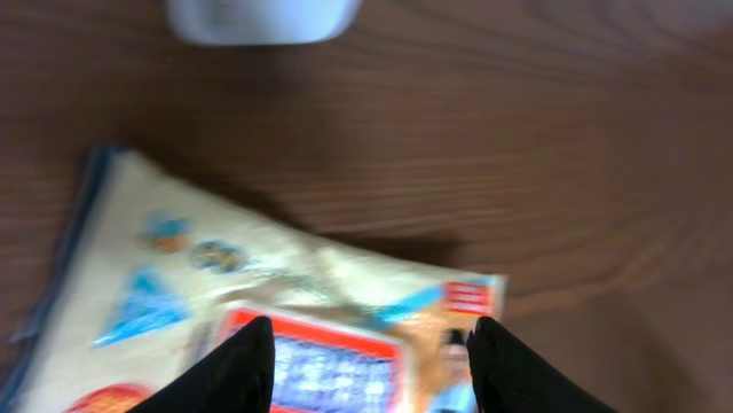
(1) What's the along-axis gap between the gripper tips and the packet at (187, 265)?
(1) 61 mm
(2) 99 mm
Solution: (1) 61 mm
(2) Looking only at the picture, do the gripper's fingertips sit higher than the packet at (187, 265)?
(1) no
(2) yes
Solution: (1) no
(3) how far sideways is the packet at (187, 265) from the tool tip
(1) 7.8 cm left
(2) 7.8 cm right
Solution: (1) 7.8 cm left
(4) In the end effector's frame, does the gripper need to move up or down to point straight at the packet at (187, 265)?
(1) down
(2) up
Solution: (1) down
